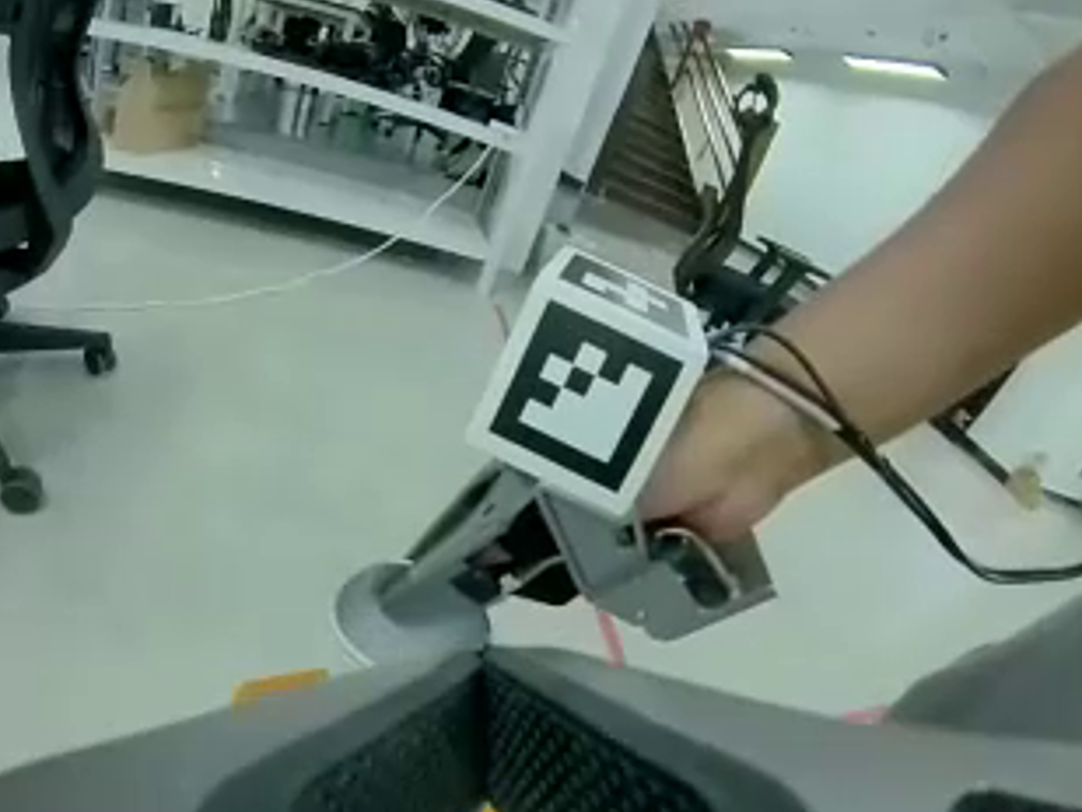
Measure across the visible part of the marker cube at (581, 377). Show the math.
Real span ~ 7.0 cm
Edges: (504, 340), (674, 423)
Apparent span = sqrt((674 - 504)**2 + (423 - 340)**2) = 189 px
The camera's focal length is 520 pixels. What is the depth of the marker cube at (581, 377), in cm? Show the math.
Depth = focal length * real span / apparent span = 520 * 7.0 / 189 = 19.3 cm
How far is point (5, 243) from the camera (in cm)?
54.4
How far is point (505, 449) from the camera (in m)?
0.202
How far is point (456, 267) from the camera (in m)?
2.335
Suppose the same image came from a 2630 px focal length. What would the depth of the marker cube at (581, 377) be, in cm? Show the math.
Depth = focal length * real span / apparent span = 2630 * 7.0 / 189 = 97.4 cm
